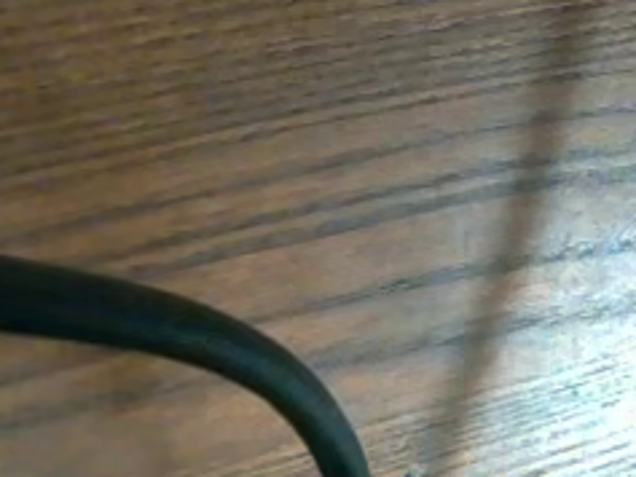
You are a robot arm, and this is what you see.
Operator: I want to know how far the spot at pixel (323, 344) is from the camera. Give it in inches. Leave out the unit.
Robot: 4.8
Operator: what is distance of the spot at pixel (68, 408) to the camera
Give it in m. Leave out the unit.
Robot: 0.114
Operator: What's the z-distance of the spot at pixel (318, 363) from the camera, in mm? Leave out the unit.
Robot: 122
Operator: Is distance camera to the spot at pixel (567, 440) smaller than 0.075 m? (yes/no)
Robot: No
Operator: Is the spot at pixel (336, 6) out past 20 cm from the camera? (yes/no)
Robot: No
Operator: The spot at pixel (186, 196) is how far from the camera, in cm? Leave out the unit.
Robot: 11.2
